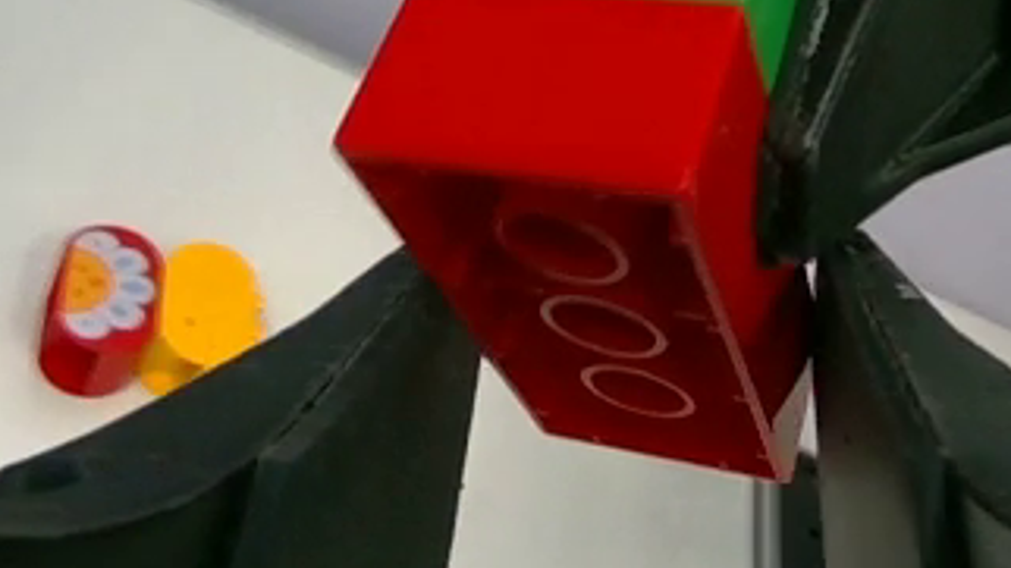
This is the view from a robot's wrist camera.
The distance between the lens and the red lego at [98, 327] is 46.4 cm.
The red lego at [98, 327] is approximately 4.0 cm in width.
Tip to tip, the red lego at [98, 327] measures about 6.7 cm.
